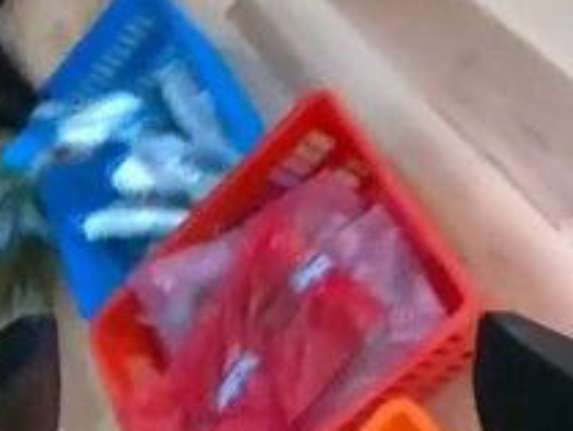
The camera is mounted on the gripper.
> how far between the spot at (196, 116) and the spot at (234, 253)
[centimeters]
about 9.7 centimeters
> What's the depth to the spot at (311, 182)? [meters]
about 0.346 meters
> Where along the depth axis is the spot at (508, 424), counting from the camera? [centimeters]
about 10.0 centimeters
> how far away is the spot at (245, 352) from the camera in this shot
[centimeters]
about 34.1 centimeters
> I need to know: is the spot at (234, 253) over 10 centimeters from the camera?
yep
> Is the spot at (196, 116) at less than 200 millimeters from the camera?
nope
